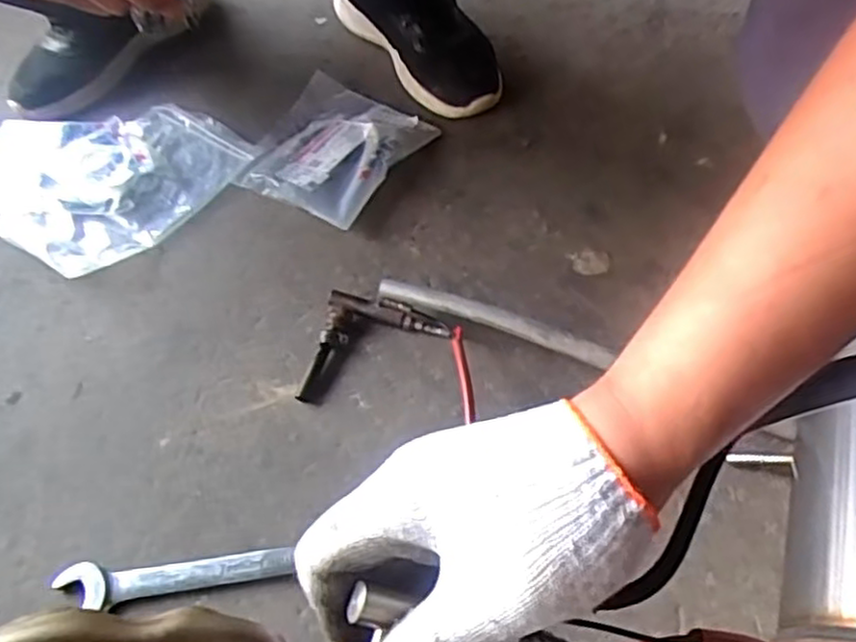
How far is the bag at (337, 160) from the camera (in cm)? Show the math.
Endpoints: (235, 184), (441, 132)
Actual span ≈ 22.4 cm
Span in the image = √((441 - 235)² + (184 - 132)²) = 212 px
Focal length ≈ 720 px
Depth = focal length · actual span / span in the image = 720 · 22.4 / 212 = 76.1 cm
